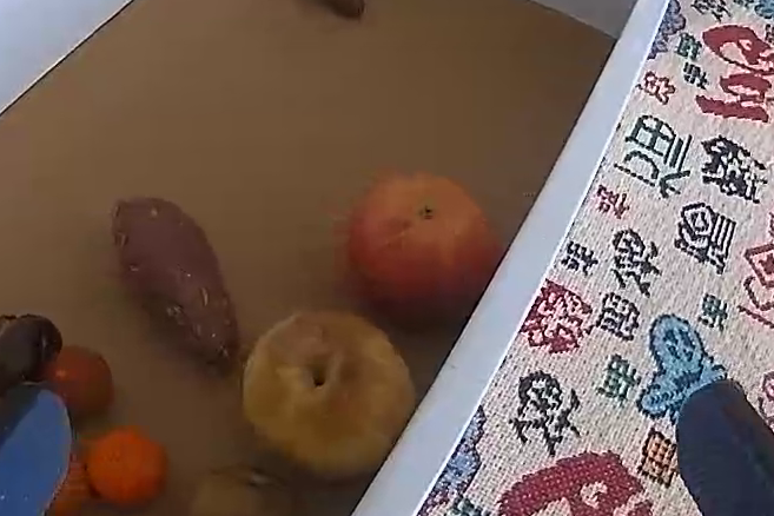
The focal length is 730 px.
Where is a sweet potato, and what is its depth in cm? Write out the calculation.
Pixel: (170, 265)
Endpoints: (139, 198), (214, 365)
Span in pixels = √((214 - 139)² + (365 - 198)²) = 183 px
True span ≈ 8.2 cm
Distance = focal length · true span / span in pixels = 730 · 8.2 / 183 = 32.7 cm
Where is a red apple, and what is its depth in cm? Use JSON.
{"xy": [425, 250], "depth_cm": 29.4}
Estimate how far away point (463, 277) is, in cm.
29.3
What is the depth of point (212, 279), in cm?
30.4
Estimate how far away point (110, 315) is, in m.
0.32
